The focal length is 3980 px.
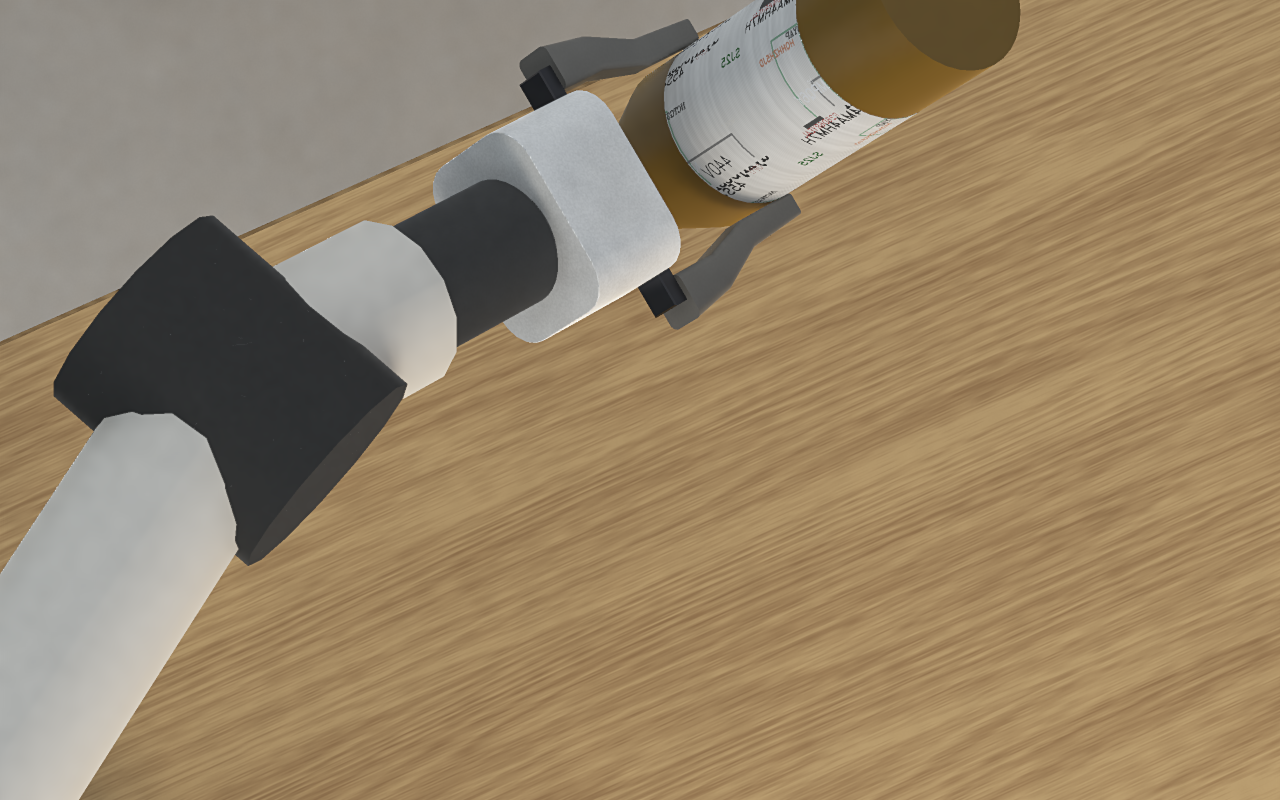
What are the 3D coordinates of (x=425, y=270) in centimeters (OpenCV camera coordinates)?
(-6.6, -4.0, 122.0)

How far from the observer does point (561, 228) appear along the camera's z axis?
1262 millimetres

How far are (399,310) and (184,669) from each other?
0.35 metres

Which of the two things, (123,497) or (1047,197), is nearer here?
(123,497)

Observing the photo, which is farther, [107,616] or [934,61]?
[934,61]

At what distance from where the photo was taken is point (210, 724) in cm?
151.5

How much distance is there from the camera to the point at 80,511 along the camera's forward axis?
1.16m

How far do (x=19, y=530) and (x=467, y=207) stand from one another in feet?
1.13

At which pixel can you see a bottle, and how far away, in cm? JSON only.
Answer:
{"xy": [799, 94], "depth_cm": 128.4}

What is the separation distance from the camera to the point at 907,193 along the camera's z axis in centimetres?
153.6

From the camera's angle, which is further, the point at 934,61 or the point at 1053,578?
the point at 1053,578

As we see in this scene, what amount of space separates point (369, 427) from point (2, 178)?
40.58 inches

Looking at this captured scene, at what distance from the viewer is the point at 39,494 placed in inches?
60.00

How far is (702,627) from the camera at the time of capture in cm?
151.9

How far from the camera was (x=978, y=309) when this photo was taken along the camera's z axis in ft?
5.02

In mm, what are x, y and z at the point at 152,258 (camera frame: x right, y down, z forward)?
(-143, -42, 1169)

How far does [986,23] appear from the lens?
1.27m

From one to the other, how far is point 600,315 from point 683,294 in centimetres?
22.9
